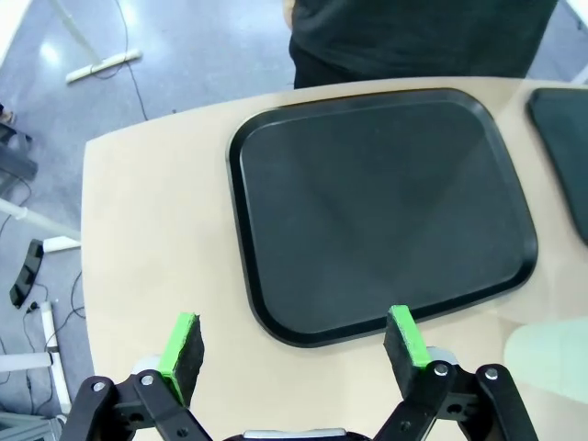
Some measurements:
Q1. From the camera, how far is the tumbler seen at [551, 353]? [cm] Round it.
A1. Close to 22 cm.

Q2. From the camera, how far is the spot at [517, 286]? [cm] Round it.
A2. Close to 32 cm.

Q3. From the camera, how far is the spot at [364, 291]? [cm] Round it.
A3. Close to 33 cm.

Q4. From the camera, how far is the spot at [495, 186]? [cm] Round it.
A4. Close to 36 cm.

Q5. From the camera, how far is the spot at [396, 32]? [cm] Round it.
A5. Close to 37 cm.

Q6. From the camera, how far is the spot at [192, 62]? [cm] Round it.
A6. Close to 150 cm.

